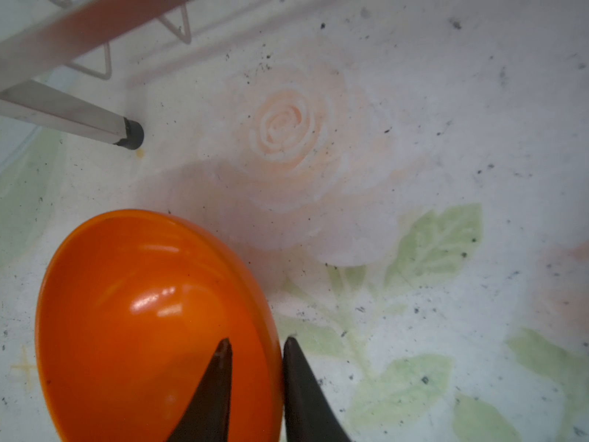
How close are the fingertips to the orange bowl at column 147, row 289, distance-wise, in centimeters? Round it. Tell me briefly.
The orange bowl at column 147, row 289 is located 6 centimeters from the end effector's fingertips.
